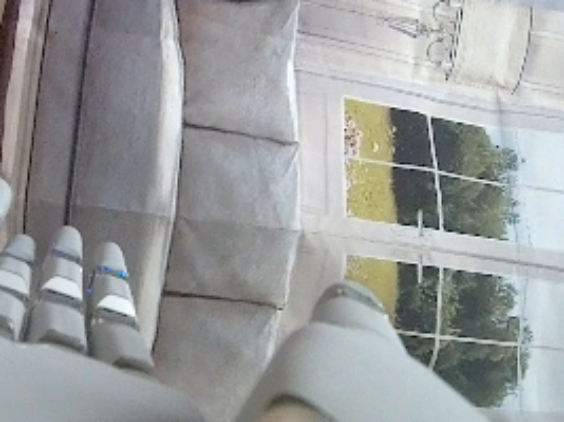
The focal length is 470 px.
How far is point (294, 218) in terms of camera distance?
581mm

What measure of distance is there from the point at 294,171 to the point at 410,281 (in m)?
0.189

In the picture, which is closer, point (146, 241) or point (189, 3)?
point (146, 241)

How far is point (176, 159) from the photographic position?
0.535 meters

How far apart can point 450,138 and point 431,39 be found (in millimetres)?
130

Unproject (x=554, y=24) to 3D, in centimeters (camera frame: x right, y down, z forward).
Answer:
(36.0, -23.9, 81.0)

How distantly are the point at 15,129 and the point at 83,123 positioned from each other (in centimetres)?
7.7

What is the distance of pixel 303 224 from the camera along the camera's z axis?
0.584m

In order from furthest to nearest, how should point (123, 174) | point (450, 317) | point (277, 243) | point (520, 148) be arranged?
1. point (520, 148)
2. point (450, 317)
3. point (277, 243)
4. point (123, 174)

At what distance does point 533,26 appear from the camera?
798 millimetres

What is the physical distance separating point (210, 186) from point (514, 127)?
0.454m

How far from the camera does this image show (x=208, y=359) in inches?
22.38

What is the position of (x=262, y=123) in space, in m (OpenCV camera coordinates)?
(-0.029, -0.098, 0.594)

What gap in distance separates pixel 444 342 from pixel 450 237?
122 millimetres

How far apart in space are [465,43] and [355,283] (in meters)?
0.370

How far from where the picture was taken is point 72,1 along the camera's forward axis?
0.524 m

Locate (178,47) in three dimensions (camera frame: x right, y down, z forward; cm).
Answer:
(-12.8, -18.5, 57.0)

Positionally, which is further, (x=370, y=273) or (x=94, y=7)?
(x=370, y=273)

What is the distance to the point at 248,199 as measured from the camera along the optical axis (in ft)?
1.844

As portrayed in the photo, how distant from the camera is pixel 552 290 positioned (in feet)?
2.421

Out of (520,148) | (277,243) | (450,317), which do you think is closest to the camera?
(277,243)

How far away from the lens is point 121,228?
1.666 feet

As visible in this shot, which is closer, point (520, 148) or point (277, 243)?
point (277, 243)
